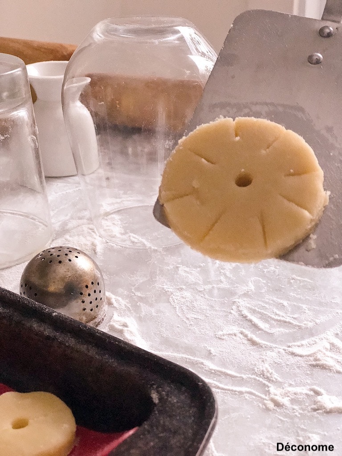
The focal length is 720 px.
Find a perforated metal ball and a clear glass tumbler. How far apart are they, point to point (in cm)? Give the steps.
Perforated metal ball: pixel (67, 283), depth ≈ 32.1 cm
Clear glass tumbler: pixel (131, 117), depth ≈ 40.3 cm
Offset in the image plane ≈ 9.0 cm
Depth offset = 40.3 − 32.1 = 8.2 cm
Straight-line distance = √(offset in the image plane² + depth offset²) = √(9.0² + 8.2²) = 12.2 cm
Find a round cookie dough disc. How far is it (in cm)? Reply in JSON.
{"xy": [242, 189], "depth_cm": 30.3}
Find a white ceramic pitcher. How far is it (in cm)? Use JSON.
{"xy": [51, 118], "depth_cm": 44.6}
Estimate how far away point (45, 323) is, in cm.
27.4
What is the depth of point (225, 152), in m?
0.307
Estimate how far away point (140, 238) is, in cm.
40.1
